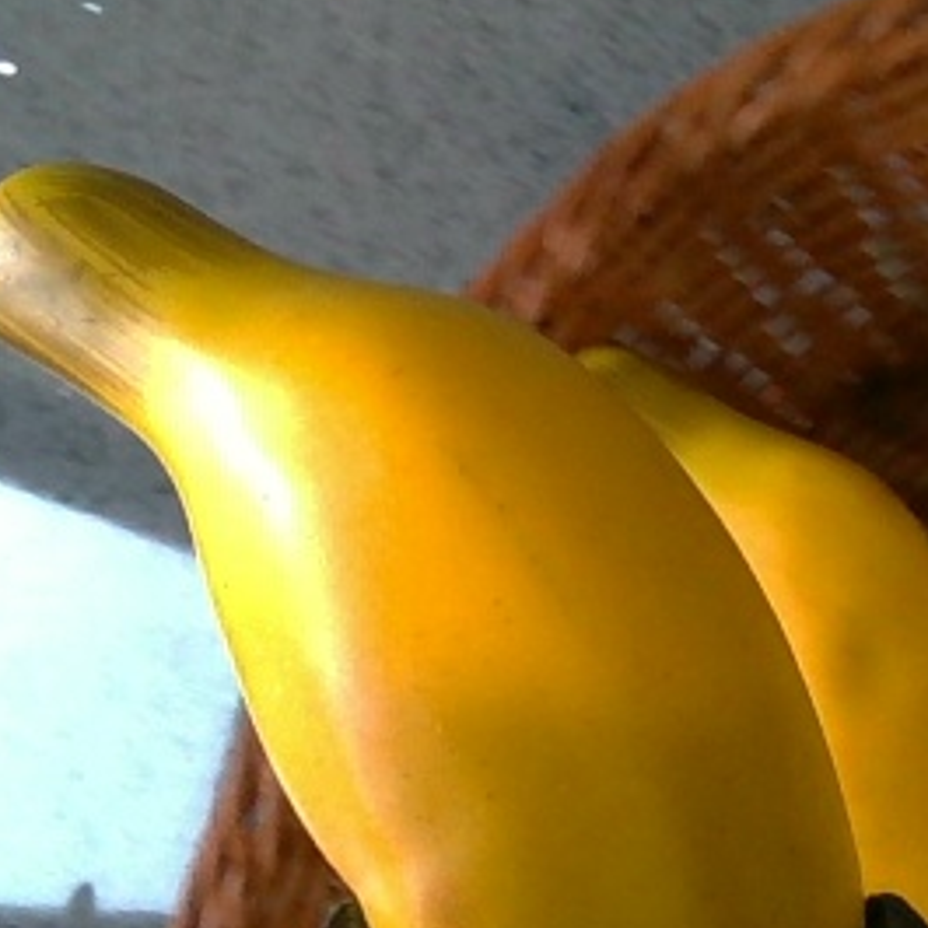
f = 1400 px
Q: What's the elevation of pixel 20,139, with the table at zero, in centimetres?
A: approx. 0.0 cm
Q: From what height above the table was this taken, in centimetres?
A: approx. 25.2 cm
